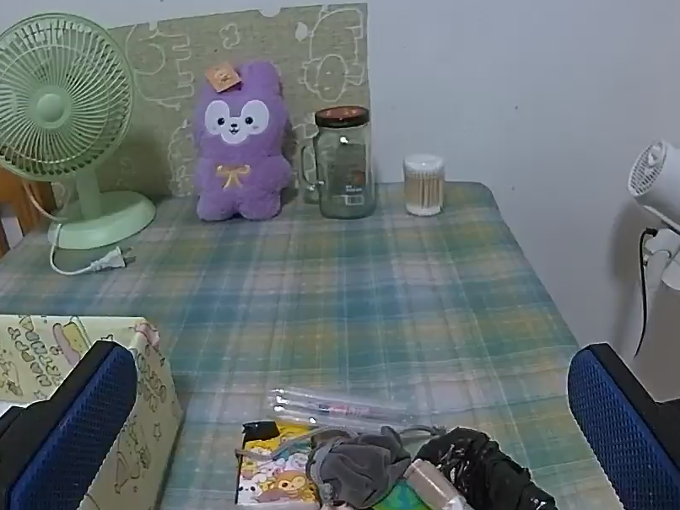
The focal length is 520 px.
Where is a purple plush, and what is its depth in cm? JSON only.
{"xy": [240, 123], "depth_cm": 69.1}
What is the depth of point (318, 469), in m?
0.28
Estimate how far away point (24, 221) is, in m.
0.78
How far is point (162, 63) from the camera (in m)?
0.73
